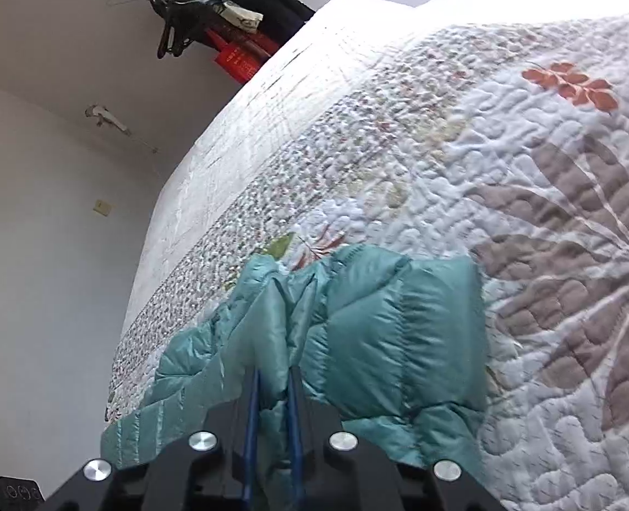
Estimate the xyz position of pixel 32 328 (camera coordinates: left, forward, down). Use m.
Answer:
(1.110, 0.965, 0.257)

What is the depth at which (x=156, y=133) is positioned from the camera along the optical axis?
1718 mm

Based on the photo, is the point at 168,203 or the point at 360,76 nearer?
the point at 360,76

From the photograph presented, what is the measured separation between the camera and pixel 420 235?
25.3cm

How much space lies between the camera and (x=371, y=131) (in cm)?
38.2

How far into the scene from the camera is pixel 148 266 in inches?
34.73

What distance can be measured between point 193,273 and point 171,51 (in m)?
1.288

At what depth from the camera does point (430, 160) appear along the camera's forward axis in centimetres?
28.3

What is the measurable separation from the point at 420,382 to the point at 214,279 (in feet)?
1.374

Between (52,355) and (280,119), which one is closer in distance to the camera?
(280,119)

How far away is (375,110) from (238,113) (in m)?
0.623

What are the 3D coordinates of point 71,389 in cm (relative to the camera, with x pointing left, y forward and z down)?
(93.9, 98.1, 50.2)

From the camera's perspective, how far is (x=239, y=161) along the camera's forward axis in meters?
0.681

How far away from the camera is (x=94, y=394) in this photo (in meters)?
1.049

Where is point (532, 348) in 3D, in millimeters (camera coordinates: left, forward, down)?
(-122, 152, 46)

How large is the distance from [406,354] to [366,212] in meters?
0.184

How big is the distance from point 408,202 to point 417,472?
0.241 meters

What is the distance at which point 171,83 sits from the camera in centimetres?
154.1

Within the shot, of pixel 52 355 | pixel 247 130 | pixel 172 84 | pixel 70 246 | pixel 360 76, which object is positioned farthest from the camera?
pixel 172 84

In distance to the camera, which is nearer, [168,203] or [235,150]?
[235,150]

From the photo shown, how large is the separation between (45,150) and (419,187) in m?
1.965

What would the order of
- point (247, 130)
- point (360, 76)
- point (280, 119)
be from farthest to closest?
1. point (247, 130)
2. point (280, 119)
3. point (360, 76)

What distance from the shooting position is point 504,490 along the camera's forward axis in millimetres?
122
